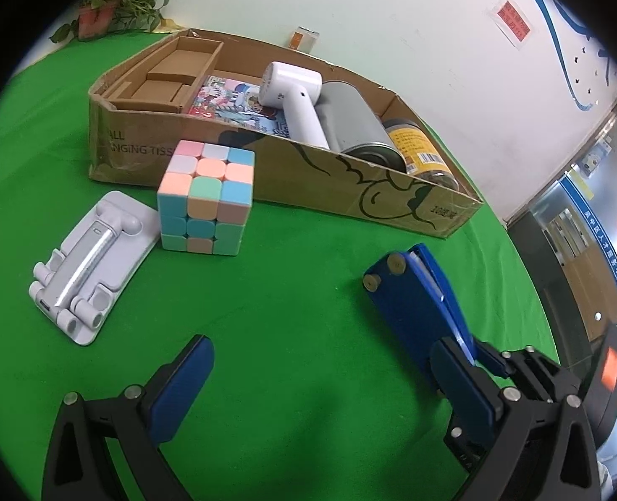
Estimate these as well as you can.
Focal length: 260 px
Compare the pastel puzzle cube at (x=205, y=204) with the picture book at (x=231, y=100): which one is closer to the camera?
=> The pastel puzzle cube.
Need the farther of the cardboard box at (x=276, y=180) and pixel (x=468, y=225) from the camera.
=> Pixel (x=468, y=225).
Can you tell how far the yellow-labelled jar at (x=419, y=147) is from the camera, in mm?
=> 249 millimeters.
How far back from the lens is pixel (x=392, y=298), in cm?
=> 18.1 centimeters.
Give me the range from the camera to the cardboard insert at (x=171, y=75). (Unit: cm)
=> 21.7 centimeters.
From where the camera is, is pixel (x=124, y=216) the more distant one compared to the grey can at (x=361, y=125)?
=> No.
